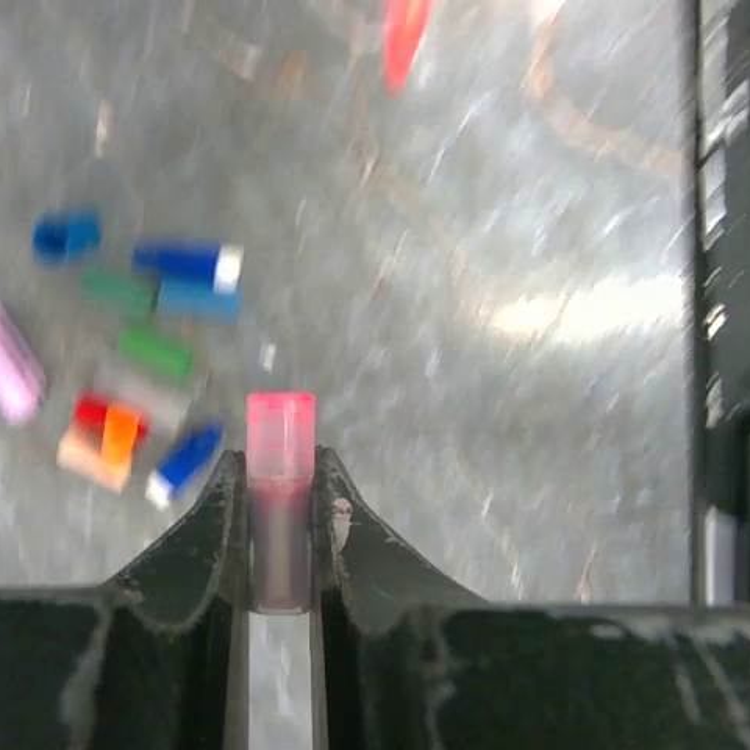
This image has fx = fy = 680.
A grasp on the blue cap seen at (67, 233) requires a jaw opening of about 0.018 m.
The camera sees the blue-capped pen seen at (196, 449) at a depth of 0.278 m.
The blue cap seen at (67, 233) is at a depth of 0.247 m.
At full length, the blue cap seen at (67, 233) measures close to 0.026 m.
